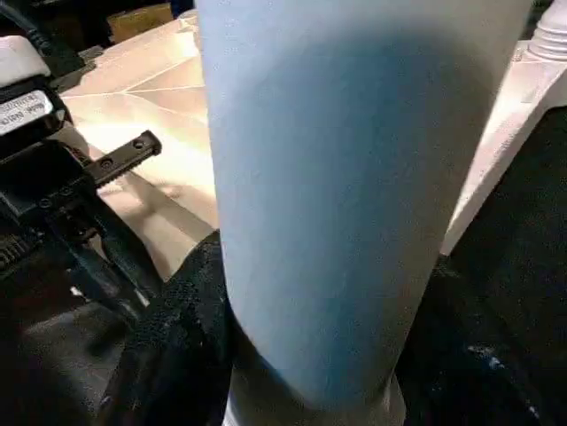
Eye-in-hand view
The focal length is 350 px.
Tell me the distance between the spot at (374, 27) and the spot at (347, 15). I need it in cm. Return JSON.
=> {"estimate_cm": 0.3}
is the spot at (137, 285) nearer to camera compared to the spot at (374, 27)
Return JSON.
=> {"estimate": false}
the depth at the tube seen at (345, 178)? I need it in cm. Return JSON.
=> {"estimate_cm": 4.9}
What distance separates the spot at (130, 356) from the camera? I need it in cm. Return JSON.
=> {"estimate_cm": 5.7}
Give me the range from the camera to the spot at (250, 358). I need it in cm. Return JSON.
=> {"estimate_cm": 7.2}
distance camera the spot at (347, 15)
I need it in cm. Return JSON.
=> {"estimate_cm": 4.0}
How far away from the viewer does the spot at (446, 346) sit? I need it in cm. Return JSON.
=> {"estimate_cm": 6.5}
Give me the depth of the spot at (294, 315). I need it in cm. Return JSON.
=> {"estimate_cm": 6.2}
